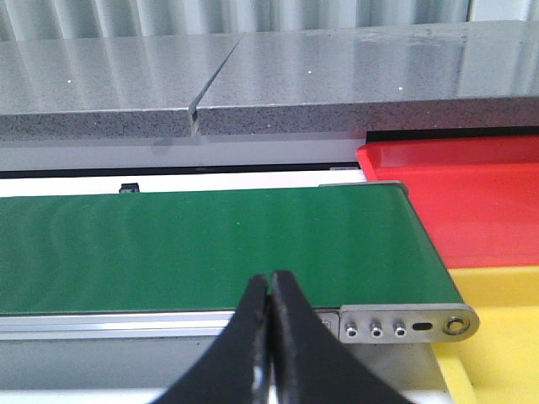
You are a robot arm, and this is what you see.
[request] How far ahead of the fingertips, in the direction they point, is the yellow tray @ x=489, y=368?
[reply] approx. 129 mm
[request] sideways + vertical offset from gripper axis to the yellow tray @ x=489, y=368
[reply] right 148 mm, down 142 mm
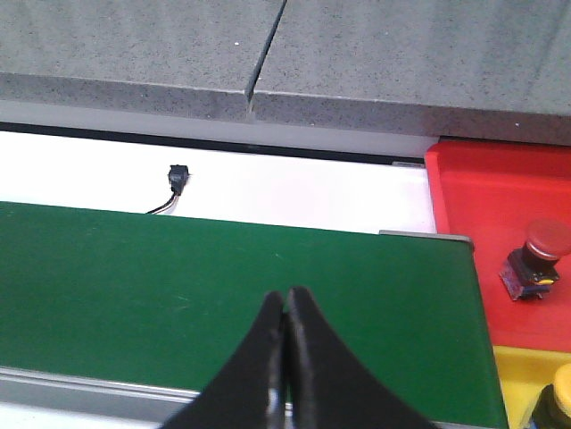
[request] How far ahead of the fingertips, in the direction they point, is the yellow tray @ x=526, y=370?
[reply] approx. 188 mm
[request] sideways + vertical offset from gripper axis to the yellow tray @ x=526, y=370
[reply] right 190 mm, down 176 mm
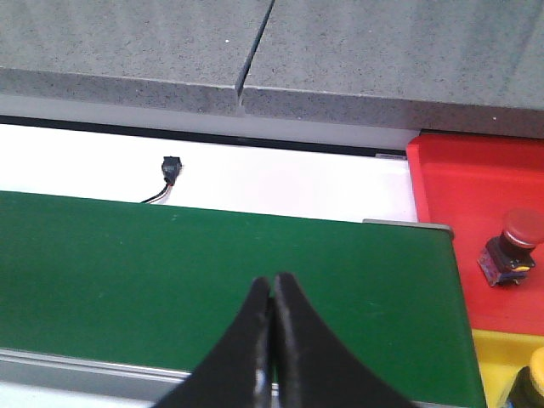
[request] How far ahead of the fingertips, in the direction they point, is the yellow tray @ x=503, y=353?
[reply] approx. 187 mm
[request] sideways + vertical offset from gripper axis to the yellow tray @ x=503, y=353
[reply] right 191 mm, down 176 mm
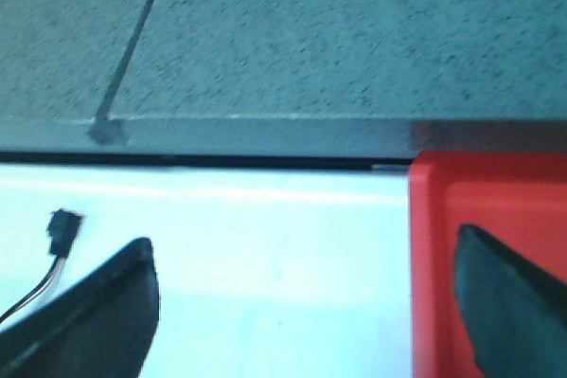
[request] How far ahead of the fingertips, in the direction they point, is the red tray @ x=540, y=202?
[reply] approx. 187 mm
